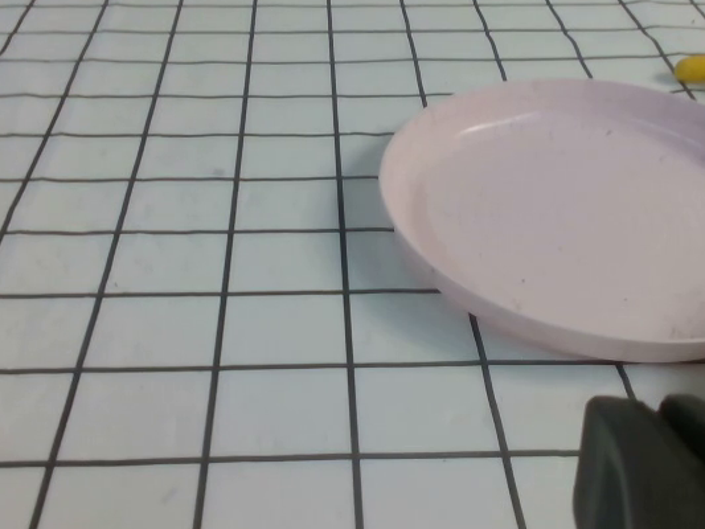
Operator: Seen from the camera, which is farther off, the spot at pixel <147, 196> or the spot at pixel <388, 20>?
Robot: The spot at pixel <388, 20>.
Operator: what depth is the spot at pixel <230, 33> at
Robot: 49.2 cm.
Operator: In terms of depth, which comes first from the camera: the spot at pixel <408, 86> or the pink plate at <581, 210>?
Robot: The pink plate at <581, 210>.
